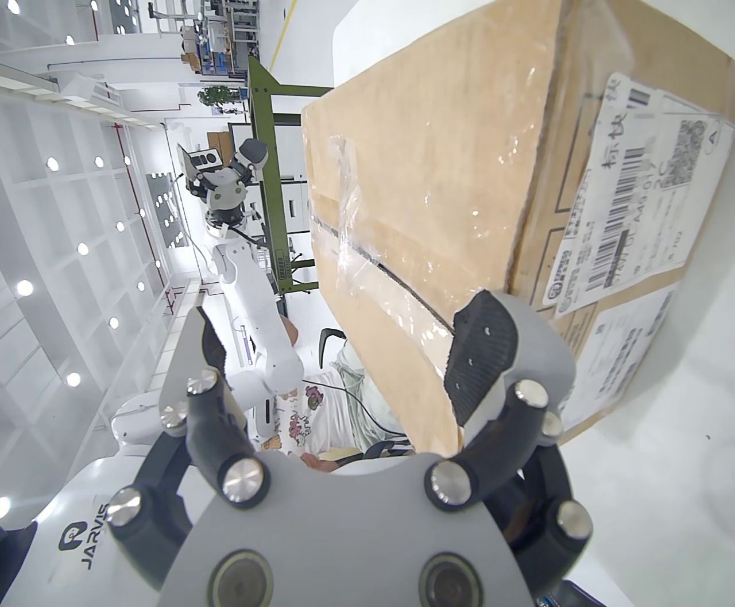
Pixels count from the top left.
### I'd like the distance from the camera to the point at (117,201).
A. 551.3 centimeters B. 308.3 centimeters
A

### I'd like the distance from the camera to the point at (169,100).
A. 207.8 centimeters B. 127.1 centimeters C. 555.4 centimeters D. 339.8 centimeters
C

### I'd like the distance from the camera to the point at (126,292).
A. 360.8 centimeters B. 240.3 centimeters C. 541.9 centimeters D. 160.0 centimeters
C

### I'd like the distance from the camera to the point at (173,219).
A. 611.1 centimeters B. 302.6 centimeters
A

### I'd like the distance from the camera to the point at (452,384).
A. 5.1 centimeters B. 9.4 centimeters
B

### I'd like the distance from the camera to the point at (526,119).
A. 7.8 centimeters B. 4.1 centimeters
A

